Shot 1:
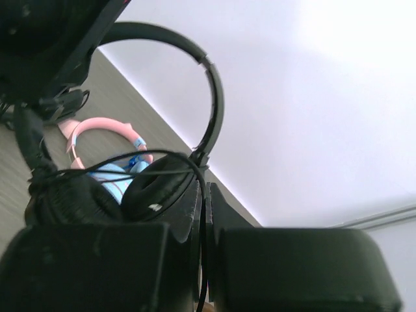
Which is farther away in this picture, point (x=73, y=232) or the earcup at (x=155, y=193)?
the earcup at (x=155, y=193)
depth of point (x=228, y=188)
84.6cm
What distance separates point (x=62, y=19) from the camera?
11.3cm
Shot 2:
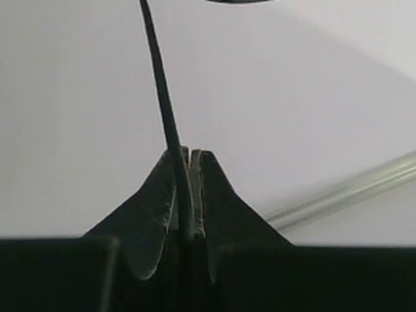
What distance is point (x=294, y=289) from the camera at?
3.4cm
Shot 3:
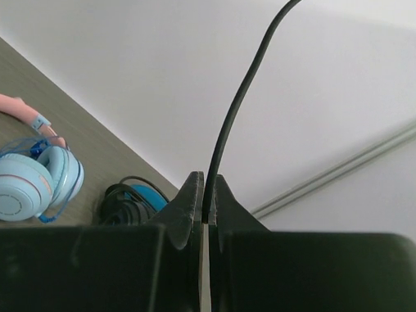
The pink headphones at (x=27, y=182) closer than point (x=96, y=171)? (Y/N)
Y
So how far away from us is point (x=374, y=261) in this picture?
3.3cm
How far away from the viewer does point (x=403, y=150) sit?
81.5cm
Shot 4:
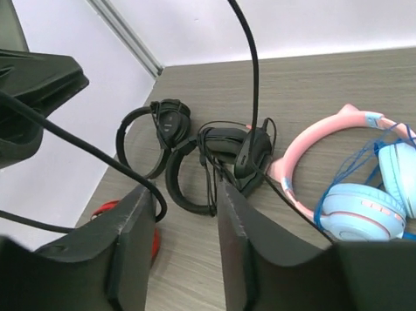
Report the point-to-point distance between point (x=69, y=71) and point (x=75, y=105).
61.1cm
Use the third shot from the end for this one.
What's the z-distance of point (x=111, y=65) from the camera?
70.9cm
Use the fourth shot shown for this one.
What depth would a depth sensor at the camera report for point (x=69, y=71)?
18.7cm
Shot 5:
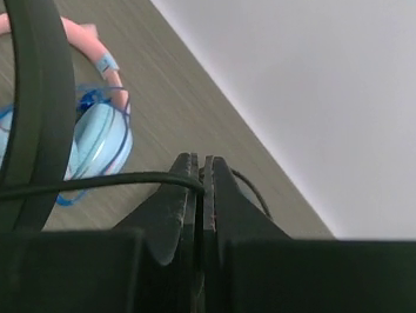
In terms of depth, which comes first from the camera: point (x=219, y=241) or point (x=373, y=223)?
point (x=219, y=241)
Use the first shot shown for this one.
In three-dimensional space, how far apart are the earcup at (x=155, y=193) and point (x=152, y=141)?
49.5cm
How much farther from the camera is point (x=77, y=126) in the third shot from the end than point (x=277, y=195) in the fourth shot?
12.3cm
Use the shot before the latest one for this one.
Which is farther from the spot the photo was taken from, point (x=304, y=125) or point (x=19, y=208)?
point (x=19, y=208)
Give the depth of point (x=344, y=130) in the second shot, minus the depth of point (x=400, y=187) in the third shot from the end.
12.4cm
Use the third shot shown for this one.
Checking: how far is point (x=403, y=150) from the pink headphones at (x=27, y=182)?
83.9cm
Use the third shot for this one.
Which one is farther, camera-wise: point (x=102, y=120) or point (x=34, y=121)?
point (x=102, y=120)
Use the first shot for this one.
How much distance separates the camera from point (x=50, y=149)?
46.2cm
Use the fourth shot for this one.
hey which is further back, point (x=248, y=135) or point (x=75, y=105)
point (x=75, y=105)
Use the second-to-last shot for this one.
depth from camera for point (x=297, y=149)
53.0cm
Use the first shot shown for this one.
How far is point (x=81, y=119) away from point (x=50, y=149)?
10.1cm
